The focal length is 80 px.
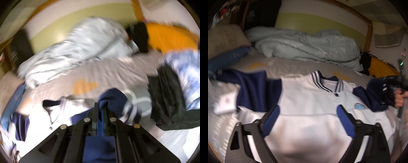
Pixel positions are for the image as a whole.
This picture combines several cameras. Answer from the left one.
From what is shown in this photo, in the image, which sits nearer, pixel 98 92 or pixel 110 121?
pixel 110 121

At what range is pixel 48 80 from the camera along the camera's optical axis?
0.547 m

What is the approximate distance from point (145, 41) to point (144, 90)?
1.725ft

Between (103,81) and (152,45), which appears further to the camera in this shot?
(152,45)

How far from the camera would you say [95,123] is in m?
0.071

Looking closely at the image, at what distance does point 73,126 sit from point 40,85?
712 millimetres

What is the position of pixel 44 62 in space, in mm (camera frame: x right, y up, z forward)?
(-475, 192, 520)

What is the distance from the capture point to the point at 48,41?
0.678 meters

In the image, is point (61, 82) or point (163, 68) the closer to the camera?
point (163, 68)

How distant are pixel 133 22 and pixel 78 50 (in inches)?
31.75

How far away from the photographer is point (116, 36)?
0.445 meters

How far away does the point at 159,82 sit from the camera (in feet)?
0.500

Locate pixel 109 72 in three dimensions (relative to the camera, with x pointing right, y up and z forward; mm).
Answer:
(49, 59, 388)

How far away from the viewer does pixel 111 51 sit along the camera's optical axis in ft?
1.591

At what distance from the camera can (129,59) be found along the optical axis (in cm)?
42.3

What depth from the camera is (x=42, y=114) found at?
0.284m

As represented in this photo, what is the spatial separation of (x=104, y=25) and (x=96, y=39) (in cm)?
12.0
